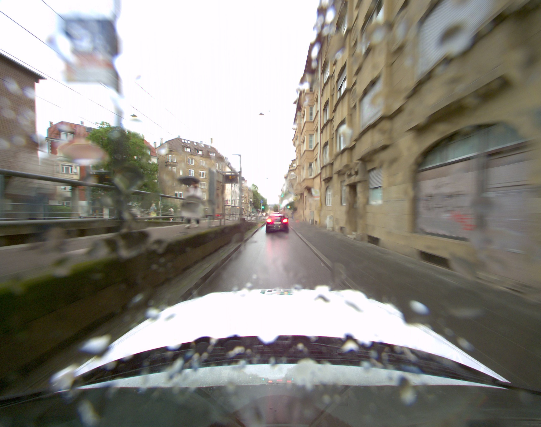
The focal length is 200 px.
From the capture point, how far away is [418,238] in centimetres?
598

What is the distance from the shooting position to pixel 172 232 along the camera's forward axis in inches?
223

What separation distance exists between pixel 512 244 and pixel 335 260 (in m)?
3.51

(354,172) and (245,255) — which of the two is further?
(354,172)

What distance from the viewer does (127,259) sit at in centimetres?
280

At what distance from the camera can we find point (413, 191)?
639cm

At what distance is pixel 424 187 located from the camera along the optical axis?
6.06 metres

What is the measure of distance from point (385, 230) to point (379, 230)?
47 cm

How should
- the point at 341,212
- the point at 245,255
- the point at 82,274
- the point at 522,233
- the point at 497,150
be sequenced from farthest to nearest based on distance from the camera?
the point at 341,212, the point at 245,255, the point at 497,150, the point at 522,233, the point at 82,274

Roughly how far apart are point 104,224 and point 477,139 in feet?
23.3

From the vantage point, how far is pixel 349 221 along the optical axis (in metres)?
11.4

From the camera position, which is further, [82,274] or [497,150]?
[497,150]

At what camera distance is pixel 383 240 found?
7.94 meters

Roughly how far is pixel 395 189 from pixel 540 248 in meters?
4.17

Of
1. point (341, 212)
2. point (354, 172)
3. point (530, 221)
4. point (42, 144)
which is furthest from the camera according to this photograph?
point (341, 212)

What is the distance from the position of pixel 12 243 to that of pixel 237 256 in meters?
9.46

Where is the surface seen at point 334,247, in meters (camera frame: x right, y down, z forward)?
(2.40, 1.39, 8.11)

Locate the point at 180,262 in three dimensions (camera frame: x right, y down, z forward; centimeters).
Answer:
(-210, 110, 453)

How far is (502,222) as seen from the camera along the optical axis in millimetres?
4023

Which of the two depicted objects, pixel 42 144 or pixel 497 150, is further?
pixel 497 150

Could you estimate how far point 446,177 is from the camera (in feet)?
17.3

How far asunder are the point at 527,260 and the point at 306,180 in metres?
20.2

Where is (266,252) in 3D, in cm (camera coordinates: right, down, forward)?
(-31, 152, 781)
